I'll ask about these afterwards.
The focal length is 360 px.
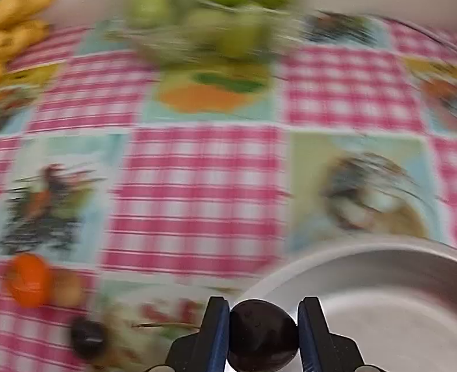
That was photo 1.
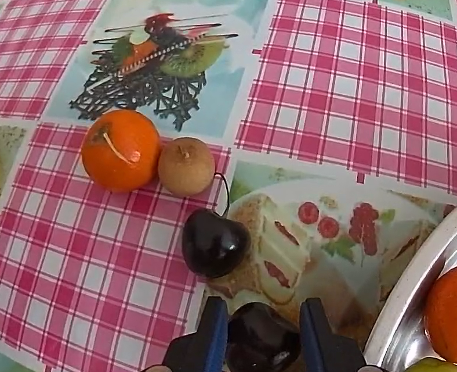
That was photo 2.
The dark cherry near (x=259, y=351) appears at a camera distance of 11.6 centimeters.
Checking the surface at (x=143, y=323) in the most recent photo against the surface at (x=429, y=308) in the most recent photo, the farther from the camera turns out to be the surface at (x=143, y=323) in the most recent photo.
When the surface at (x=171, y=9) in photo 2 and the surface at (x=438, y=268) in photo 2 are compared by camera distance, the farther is the surface at (x=171, y=9) in photo 2.
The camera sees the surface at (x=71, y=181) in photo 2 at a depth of 17.6 centimeters.
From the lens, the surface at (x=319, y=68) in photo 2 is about 18.3 centimeters away.
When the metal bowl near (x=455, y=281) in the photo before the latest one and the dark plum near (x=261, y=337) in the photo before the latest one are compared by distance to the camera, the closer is the dark plum.
